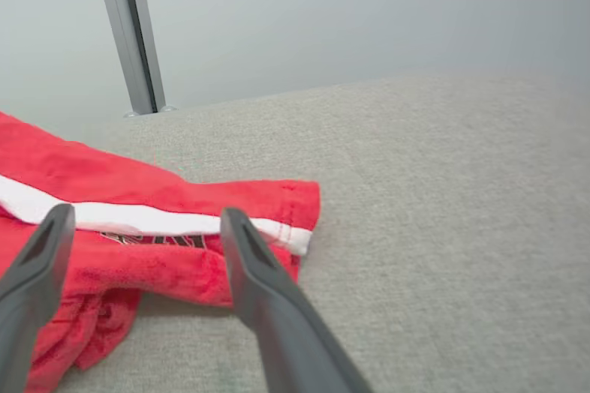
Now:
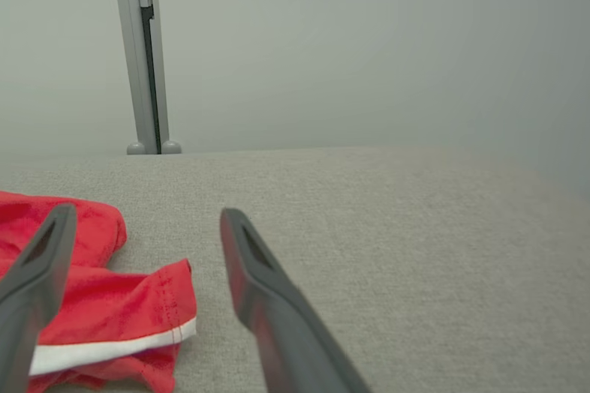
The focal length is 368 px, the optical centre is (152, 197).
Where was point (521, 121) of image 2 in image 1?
[547, 41]
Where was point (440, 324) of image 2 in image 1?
[507, 255]
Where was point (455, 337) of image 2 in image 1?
[527, 268]
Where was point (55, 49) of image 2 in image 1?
[32, 17]
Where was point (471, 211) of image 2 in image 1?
[518, 127]
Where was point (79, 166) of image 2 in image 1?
[64, 132]
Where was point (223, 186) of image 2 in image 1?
[224, 132]
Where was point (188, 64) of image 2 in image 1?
[177, 16]
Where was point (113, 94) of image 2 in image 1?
[100, 60]
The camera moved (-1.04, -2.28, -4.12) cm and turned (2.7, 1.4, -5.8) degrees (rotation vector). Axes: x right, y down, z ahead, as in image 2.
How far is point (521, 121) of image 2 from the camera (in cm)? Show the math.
Same point in image 1: (547, 41)
Lens distortion: too large to triangulate
Estimated depth: about 59.5 cm
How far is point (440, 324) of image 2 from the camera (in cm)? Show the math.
Same point in image 1: (507, 255)
Lens distortion: too large to triangulate
Estimated depth: about 20.8 cm
